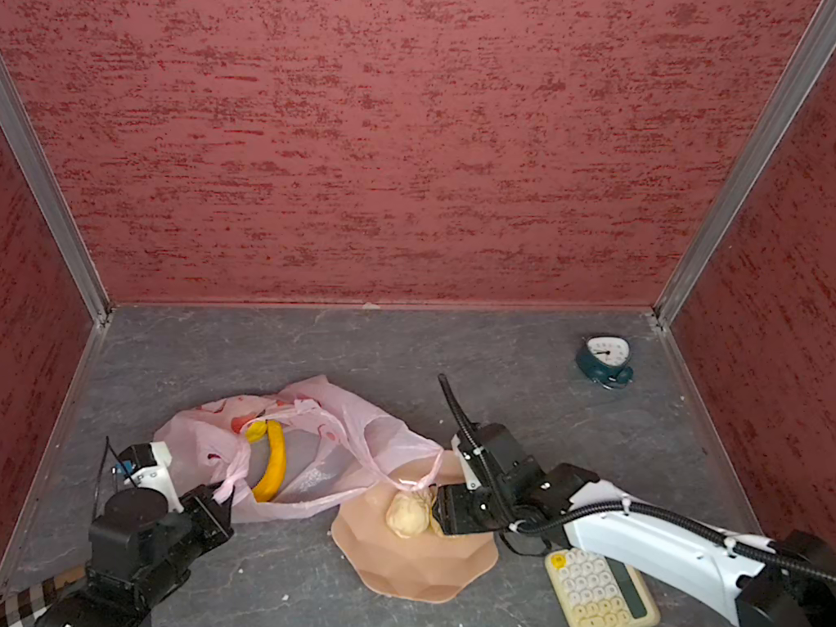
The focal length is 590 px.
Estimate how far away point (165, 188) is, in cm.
105.0
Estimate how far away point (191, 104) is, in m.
0.930
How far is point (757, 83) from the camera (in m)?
0.912
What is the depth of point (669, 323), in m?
1.276
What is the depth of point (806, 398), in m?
0.894
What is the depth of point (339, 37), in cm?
84.9
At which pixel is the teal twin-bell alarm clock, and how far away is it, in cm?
(604, 360), 110.1 cm
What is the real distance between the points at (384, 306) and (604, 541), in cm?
77.2
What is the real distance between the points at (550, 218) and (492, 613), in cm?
69.4
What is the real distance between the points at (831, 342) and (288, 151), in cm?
86.8
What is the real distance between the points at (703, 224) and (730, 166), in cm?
11.2
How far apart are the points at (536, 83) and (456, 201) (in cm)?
23.4
